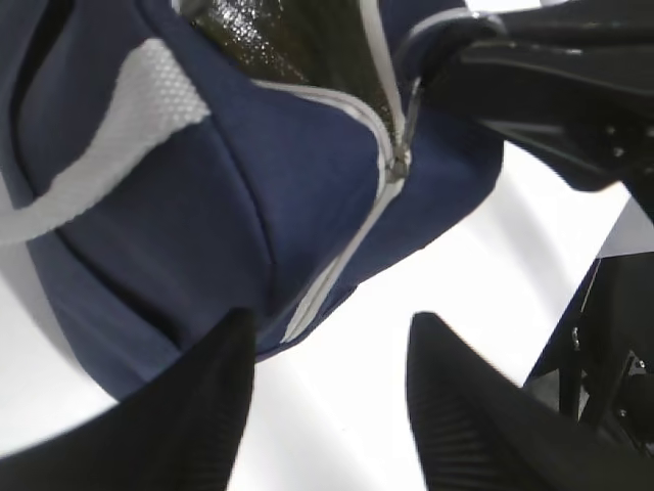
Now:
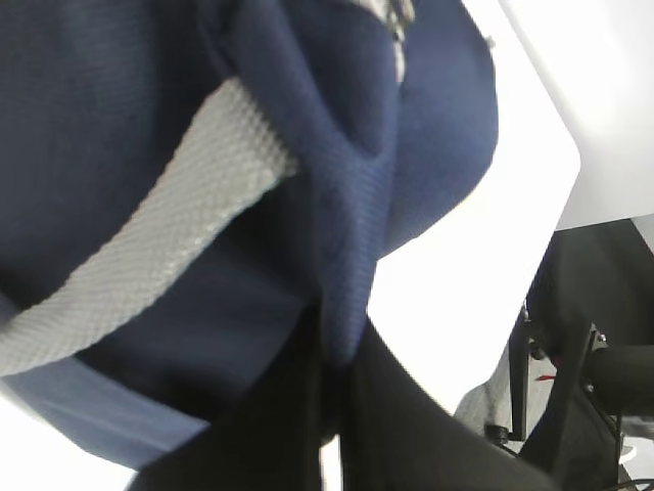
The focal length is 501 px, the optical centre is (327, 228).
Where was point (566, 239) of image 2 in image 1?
[624, 270]
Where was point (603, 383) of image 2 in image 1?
[636, 409]
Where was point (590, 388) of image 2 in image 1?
[622, 412]
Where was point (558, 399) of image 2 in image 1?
[588, 421]
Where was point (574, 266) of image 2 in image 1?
[632, 298]
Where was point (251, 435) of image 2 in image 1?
on the gripper
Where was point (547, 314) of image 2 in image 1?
[599, 345]
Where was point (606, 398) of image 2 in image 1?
[638, 424]
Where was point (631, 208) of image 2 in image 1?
out of view
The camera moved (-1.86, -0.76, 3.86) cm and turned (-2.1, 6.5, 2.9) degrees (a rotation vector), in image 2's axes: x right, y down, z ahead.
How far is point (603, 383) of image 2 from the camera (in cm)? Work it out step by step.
Match in image 1: (636, 409)
Lens distortion: small
Corrected for the turn = (636, 409) rotated by (2.1, -6.5, -2.9) degrees = (567, 365)
Parallax in x = 567 - 603 = -36 px
Pixels from centre = 567 - 327 = 240 px
Depth = (focal length * move right - pixels from centre * move ahead) / parallax = (501 * (-1.86) - 240 * 3.86) / (-36) = (-931.86 - 926.4) / (-36) = -1858.26 / (-36) = 51.6 cm
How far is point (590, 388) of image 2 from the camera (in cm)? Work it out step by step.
Match in image 1: (622, 412)
Lens distortion: small
Corrected for the turn = (622, 412) rotated by (2.1, -6.5, -2.9) degrees = (555, 369)
Parallax in x = 555 - 590 = -35 px
Pixels from centre = 555 - 327 = 228 px
Depth = (focal length * move right - pixels from centre * move ahead) / parallax = (501 * (-1.86) - 228 * 3.86) / (-35) = (-931.86 - 880.08) / (-35) = -1811.94 / (-35) = 51.8 cm
